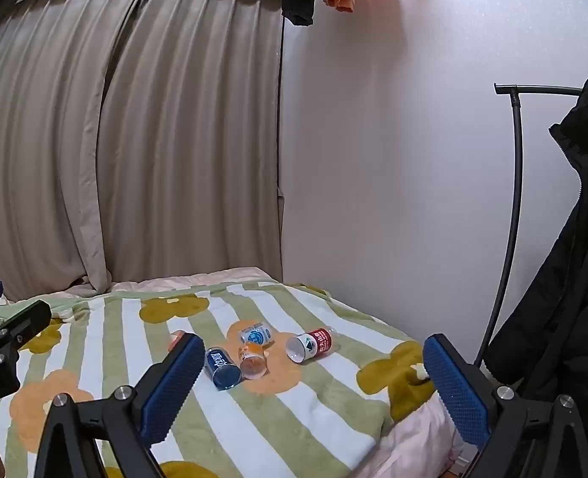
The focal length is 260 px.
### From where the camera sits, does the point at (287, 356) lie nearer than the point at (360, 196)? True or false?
true

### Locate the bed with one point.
(414, 439)

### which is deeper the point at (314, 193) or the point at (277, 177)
the point at (277, 177)

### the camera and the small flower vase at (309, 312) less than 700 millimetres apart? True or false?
can't see any small flower vase

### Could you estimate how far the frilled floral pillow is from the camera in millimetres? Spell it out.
no frilled floral pillow in this image

